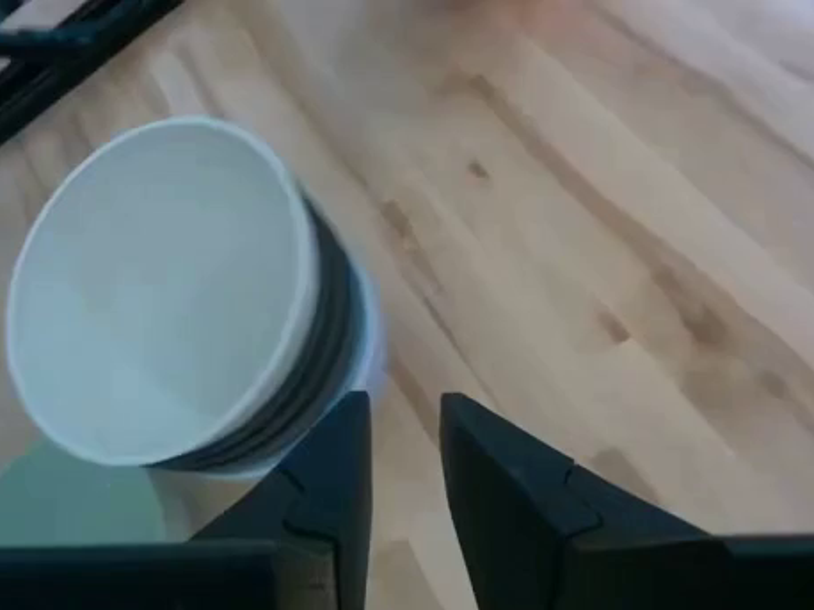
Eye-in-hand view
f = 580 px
distance camera the white bowl at (166, 276)
No need to be exact. Answer in a sentence.
Along the camera's viewing axis, the white bowl at (166, 276) is 29 cm out.
Hey, how wide's the white bowl at (166, 276)? No need to be exact. Answer in a sentence.
The estimated width of the white bowl at (166, 276) is 14 cm.
